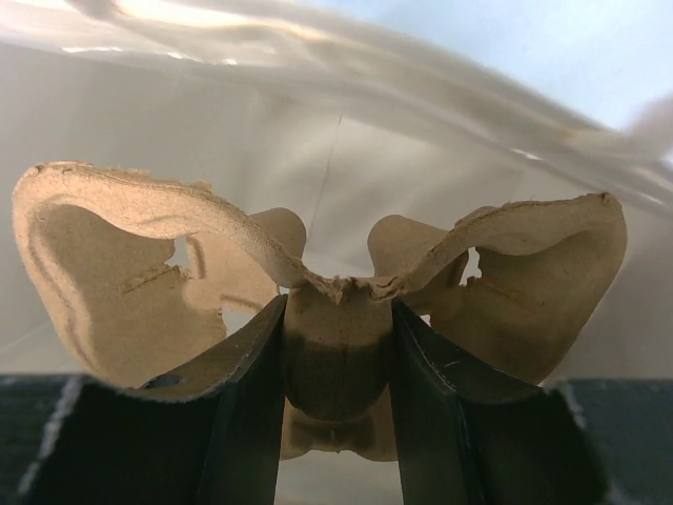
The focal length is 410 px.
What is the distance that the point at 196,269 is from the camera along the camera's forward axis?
0.514ft

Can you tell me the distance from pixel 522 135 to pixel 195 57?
243 mm

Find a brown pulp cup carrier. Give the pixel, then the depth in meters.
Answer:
(117, 253), 0.138 meters

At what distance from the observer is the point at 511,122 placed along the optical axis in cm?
28.3

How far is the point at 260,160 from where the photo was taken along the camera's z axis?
312 mm

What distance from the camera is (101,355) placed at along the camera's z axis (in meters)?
0.145

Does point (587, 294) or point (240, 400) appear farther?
point (587, 294)

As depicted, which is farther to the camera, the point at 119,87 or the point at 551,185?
the point at 119,87

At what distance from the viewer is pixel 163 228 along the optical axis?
106mm

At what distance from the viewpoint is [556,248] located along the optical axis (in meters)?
0.140

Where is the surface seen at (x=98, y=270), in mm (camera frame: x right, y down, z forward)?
(-81, 5, 136)

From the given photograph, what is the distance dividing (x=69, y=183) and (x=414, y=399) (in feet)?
0.321

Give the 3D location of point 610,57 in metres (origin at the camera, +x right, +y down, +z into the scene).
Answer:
(0.176, -0.130, 0.266)

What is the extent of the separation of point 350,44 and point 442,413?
28.2 cm

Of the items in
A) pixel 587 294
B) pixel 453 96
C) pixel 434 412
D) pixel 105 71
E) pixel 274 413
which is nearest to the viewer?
pixel 434 412

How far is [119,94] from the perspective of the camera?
1.034ft

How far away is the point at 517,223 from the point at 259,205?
0.240 meters

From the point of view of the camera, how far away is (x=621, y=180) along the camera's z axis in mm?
282
